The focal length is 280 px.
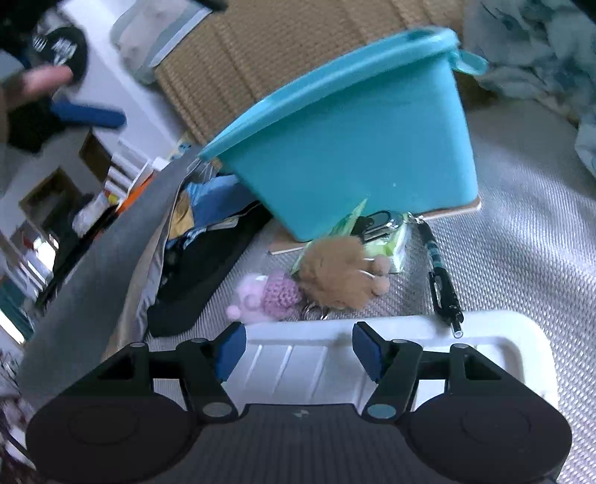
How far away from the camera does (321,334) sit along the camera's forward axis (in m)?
0.192

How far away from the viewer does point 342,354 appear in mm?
175

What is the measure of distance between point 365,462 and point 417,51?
196mm

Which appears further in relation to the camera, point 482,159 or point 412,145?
point 482,159

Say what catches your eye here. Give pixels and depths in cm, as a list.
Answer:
- green packet [387,246]: 20.8 cm
- thin board [447,210]: 22.8 cm
- white tray [335,366]: 17.1 cm
- key fob [380,220]: 22.4 cm
- pink crocheted toy [266,296]: 22.4 cm
- dark pen [440,283]: 15.6 cm

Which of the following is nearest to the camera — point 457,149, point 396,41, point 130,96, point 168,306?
point 457,149

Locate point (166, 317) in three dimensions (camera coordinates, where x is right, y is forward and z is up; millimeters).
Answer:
(-168, 320, -67)

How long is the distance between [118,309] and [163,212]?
198 mm

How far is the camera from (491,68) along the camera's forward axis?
0.239m

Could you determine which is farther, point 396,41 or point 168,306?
point 168,306

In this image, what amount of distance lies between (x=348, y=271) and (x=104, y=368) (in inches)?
6.49

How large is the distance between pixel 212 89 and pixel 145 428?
63.0 centimetres

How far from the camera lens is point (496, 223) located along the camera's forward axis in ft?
0.607

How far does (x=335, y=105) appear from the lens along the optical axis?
0.177 meters

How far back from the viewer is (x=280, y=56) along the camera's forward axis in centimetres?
41.9

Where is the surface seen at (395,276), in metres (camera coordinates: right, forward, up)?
(0.077, 0.213, -0.010)

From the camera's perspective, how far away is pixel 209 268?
38.6 centimetres

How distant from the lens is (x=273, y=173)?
24.7 cm
